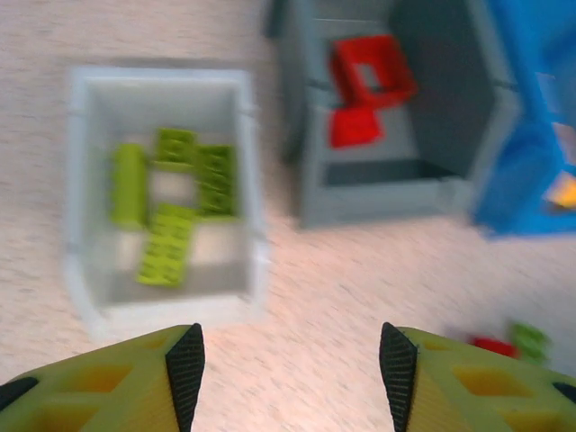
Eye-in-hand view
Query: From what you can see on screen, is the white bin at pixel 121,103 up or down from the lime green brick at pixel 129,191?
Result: Up
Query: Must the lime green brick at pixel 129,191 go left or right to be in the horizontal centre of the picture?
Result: Right
